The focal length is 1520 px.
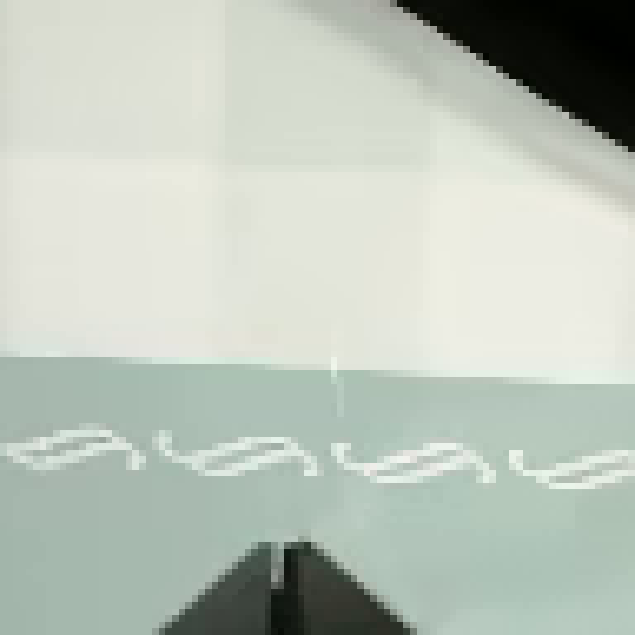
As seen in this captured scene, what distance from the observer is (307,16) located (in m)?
0.289

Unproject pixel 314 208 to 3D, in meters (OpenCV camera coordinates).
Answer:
(-0.001, -0.022, 0.302)

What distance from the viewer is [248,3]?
28.7 centimetres

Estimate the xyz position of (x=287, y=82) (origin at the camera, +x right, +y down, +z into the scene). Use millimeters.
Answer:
(-6, -46, 293)

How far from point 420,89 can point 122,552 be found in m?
0.117

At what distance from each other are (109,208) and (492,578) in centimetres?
11.6

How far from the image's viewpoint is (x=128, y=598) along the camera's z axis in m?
0.329

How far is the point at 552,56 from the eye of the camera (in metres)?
0.294

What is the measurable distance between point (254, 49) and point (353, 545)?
0.109m

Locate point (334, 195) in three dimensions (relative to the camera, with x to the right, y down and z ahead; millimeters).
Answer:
(3, -24, 301)

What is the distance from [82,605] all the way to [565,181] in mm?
137

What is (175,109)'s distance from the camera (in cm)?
29.3

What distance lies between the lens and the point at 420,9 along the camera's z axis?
0.954 ft

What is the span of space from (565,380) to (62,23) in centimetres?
12.6

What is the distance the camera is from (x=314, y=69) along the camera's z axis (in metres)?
0.293

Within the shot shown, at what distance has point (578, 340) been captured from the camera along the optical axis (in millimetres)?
315

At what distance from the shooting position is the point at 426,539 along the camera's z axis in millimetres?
328

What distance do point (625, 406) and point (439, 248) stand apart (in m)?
0.053
